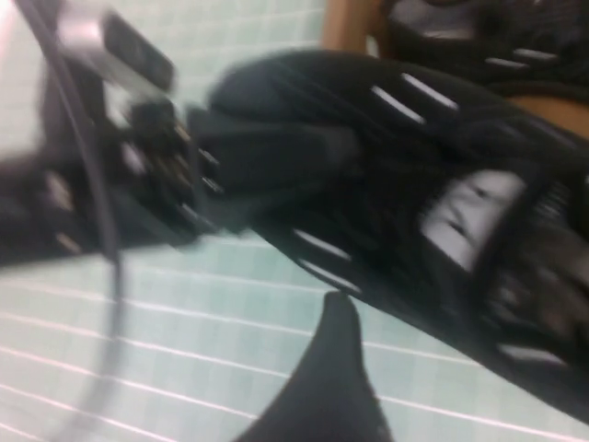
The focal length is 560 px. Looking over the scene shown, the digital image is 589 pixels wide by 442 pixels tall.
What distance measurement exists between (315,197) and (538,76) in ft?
0.91

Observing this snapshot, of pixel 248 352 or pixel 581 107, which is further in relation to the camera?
pixel 248 352

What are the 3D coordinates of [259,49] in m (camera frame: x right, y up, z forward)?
(-0.041, 0.224, 0.685)

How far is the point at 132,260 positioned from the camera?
0.66 meters

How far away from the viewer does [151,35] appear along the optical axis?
0.80 metres

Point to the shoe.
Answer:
(414, 184)

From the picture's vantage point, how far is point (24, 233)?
0.835ft

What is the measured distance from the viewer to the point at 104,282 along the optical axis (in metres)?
0.67

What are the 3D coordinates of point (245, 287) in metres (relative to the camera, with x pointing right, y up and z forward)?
(-0.048, -0.056, 0.569)

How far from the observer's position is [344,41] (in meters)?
0.47

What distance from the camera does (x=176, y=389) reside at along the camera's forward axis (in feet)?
1.86

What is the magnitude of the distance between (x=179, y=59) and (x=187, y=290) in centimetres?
33.1

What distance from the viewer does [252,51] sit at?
690 millimetres

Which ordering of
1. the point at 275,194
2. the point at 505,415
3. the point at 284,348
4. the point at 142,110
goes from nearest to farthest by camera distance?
the point at 275,194
the point at 142,110
the point at 505,415
the point at 284,348

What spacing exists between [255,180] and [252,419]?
34.0cm

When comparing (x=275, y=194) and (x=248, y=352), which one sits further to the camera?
(x=248, y=352)

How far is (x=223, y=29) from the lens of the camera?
730mm
